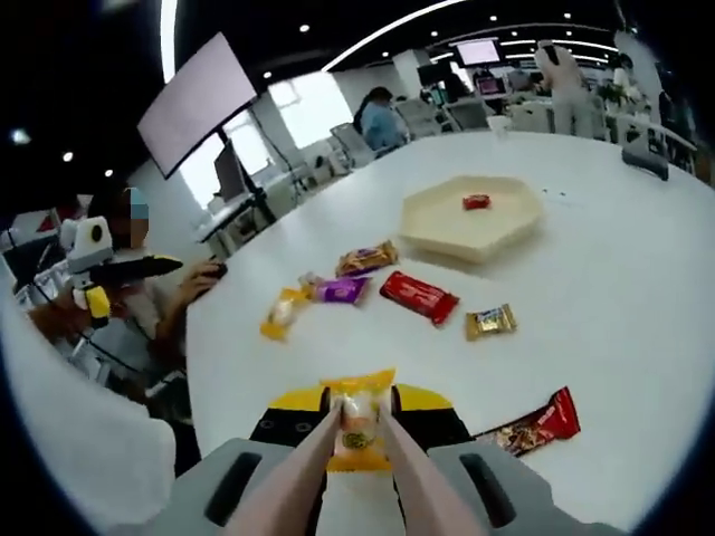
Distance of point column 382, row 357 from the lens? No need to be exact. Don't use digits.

Twenty centimetres

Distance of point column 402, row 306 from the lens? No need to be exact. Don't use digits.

Twenty-four centimetres

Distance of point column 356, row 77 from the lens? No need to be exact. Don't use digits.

Four hundred thirty centimetres

